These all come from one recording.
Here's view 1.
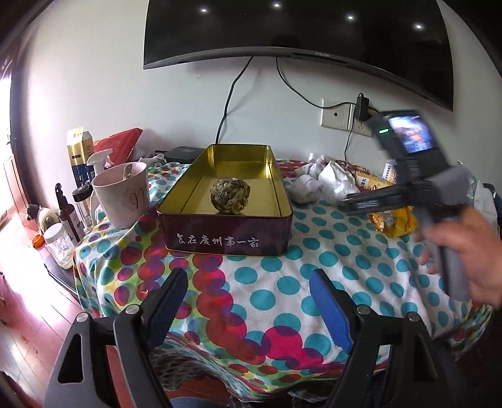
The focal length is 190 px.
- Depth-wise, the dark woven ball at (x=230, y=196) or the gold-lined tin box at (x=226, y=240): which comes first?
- the gold-lined tin box
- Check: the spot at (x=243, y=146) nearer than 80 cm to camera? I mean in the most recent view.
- yes
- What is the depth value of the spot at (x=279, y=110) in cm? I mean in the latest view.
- 48.8 cm
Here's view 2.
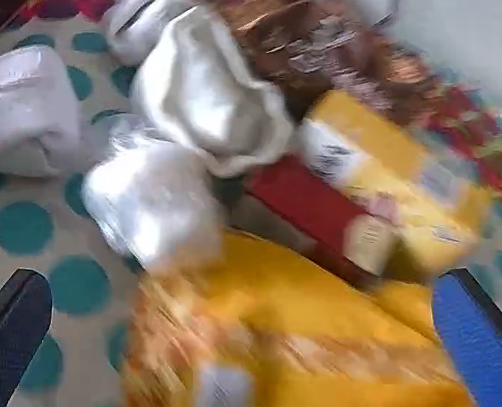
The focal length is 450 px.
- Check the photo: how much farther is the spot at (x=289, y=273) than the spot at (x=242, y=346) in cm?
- 2.3 cm
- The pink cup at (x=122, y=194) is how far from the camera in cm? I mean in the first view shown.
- 22.7 cm
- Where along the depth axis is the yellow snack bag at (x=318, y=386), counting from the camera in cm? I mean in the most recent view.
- 12.5 cm
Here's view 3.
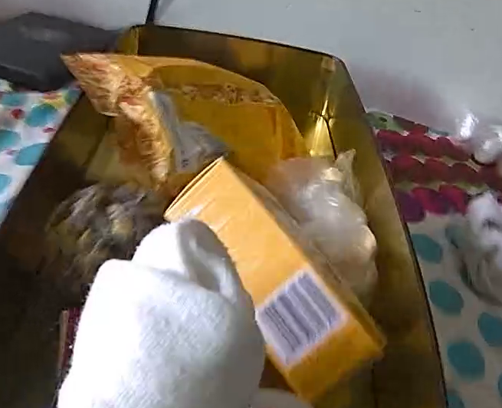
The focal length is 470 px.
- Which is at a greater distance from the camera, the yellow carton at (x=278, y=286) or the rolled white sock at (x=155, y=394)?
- the yellow carton
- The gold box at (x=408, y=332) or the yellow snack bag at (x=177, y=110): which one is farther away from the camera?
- the yellow snack bag
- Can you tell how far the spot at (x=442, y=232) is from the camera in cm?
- 29.0 cm
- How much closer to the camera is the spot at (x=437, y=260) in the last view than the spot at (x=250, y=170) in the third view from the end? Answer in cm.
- 18.2 cm
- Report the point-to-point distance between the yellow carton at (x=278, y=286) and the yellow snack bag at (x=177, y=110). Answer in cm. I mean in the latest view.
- 11.5 cm
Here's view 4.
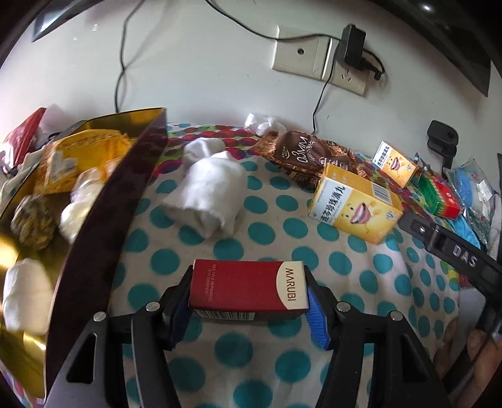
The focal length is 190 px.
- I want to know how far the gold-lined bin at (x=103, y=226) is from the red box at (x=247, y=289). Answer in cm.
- 10.8 cm
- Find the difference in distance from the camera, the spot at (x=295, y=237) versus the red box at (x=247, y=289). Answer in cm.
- 7.7 cm
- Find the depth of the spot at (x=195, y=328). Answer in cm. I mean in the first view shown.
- 14.5 cm
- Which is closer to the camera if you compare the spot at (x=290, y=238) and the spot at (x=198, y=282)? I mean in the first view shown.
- the spot at (x=198, y=282)
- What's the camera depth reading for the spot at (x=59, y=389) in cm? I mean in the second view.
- 13.4 cm
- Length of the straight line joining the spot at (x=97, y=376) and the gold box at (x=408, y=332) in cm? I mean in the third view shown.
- 12.6 cm
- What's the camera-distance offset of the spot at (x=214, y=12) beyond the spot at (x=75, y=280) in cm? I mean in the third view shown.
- 22.7 cm
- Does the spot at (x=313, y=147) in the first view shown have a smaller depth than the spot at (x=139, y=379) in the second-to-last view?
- no
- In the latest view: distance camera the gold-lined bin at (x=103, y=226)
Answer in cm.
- 10.9 cm
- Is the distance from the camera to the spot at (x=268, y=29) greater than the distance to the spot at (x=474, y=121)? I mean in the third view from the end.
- no
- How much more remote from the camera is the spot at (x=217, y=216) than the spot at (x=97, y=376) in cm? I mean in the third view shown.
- 8.5 cm
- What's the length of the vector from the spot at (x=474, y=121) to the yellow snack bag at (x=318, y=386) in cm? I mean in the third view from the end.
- 27.5 cm
